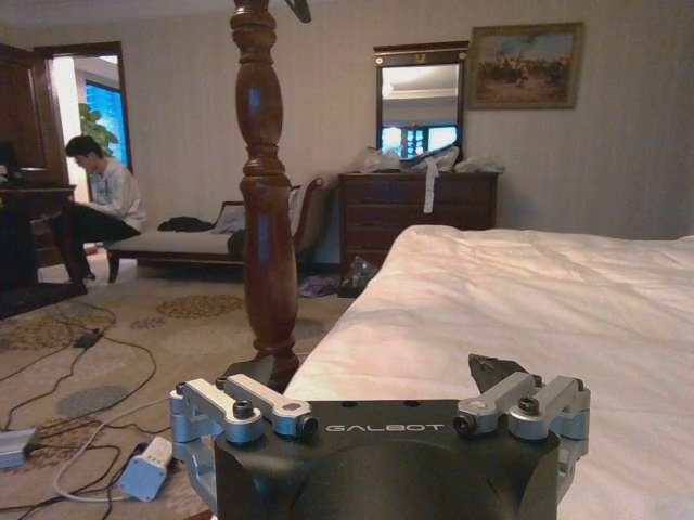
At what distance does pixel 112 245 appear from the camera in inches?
134.87

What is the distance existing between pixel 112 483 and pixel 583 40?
390.9 cm

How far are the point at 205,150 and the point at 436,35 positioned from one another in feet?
7.315

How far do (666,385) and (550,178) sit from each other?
10.999 ft

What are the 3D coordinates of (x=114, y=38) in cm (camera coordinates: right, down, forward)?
(-216.6, -209.1, 387.6)

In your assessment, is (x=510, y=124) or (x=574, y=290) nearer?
(x=574, y=290)

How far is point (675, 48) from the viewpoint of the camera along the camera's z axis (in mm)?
3105

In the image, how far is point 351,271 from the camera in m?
3.307

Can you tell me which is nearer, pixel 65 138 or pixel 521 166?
pixel 521 166

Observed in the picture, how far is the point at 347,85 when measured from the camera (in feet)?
11.747

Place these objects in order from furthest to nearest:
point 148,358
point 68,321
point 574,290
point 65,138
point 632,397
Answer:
1. point 65,138
2. point 68,321
3. point 148,358
4. point 574,290
5. point 632,397

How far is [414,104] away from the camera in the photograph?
3.469 meters

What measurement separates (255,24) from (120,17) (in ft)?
13.570

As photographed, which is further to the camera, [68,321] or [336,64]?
[336,64]

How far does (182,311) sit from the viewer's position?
2745 millimetres

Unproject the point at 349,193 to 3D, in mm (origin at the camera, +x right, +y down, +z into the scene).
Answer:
(-6, -555, 3262)

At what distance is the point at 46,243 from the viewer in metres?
3.853

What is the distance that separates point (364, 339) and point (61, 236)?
10.994ft

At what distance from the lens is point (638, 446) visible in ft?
1.105

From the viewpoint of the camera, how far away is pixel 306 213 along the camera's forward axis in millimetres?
3108

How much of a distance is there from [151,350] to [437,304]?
6.105ft

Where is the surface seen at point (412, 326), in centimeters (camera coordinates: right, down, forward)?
(8.5, 8.3, 58.5)

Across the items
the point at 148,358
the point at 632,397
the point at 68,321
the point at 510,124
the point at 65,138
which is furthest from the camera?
the point at 65,138
